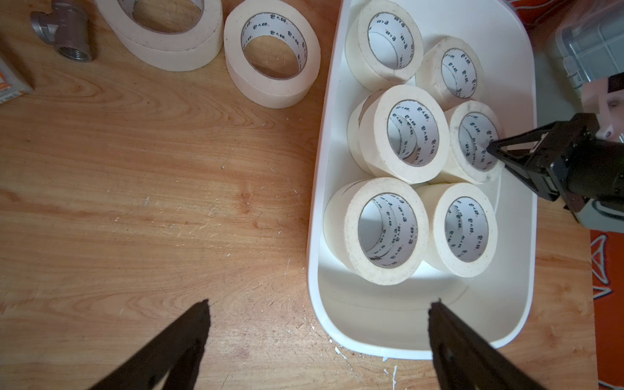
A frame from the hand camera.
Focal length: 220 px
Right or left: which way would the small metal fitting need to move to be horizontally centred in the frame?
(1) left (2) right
2
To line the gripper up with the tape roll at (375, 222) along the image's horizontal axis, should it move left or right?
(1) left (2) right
2
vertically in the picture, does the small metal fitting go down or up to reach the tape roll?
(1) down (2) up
1
